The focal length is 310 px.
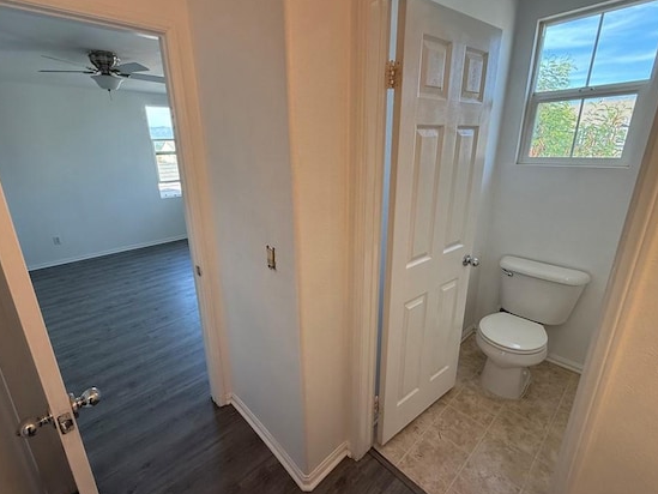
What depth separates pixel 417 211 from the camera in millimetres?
1378

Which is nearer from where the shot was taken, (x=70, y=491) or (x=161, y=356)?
(x=70, y=491)

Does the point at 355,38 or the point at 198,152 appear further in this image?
the point at 198,152

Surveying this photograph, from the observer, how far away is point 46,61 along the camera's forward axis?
2778 millimetres

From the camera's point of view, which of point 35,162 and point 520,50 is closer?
point 520,50

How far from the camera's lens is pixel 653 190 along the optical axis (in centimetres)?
70

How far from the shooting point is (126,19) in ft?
3.74

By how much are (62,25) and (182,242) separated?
12.0 ft

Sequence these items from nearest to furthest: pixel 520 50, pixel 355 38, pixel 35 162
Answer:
pixel 355 38 < pixel 520 50 < pixel 35 162

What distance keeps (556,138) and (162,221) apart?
5282 millimetres

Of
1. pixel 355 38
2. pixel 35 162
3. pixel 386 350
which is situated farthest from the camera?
pixel 35 162

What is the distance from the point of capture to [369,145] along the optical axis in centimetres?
114

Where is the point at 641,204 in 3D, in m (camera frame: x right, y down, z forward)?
(0.67, -0.09, 0.73)

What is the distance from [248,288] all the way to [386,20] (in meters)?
1.19

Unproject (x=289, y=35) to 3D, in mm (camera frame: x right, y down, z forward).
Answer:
(-119, -623, 907)

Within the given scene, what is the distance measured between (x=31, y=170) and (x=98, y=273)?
1591mm

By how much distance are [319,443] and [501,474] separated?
2.94 ft

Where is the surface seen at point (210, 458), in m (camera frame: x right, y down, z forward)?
(-0.62, 1.09, 1.61)

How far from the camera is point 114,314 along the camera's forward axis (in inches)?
116

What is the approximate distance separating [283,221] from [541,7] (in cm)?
208

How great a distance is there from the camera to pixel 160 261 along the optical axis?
4353 millimetres

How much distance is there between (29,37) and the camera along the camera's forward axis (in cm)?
214

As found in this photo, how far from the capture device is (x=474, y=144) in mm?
1566
